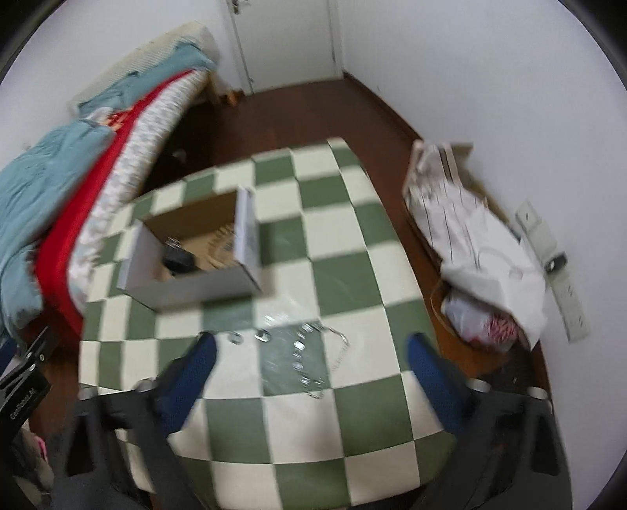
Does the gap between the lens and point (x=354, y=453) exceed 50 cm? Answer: no
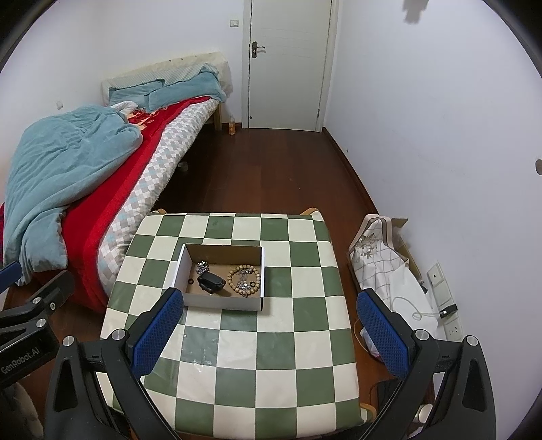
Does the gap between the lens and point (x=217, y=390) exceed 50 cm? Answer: no
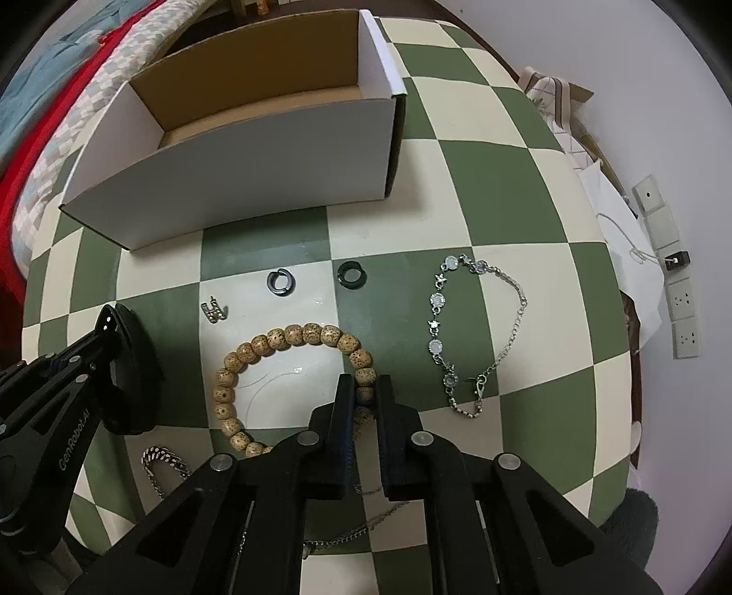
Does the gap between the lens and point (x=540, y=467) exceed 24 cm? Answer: no
